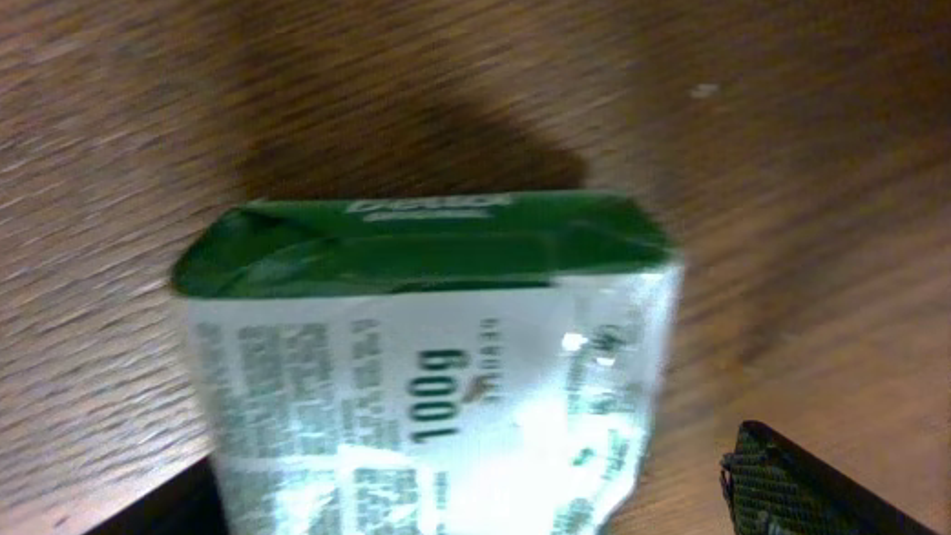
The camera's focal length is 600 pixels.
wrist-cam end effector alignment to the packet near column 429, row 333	1 cm to the left, 4 cm up
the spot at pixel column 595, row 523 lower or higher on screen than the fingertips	lower
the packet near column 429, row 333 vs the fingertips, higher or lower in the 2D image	higher
